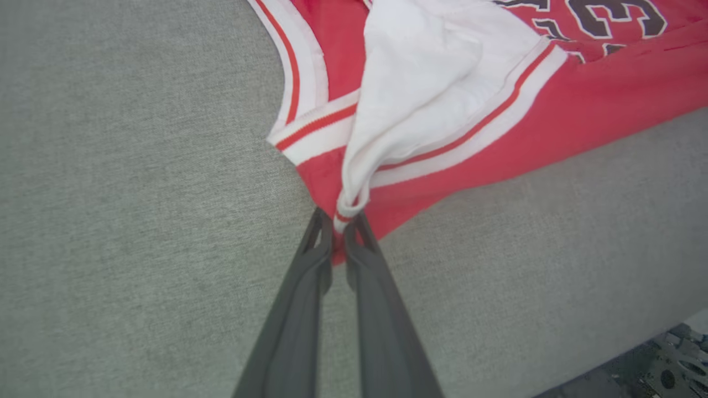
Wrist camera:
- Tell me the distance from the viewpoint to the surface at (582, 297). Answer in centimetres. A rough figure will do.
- about 16cm
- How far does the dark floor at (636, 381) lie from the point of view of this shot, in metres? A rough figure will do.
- about 0.35m
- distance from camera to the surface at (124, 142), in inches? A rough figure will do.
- about 6in
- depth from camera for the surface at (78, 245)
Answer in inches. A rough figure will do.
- about 5in
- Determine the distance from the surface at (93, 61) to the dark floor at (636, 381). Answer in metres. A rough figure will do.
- about 0.68m
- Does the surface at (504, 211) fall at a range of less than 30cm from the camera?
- yes
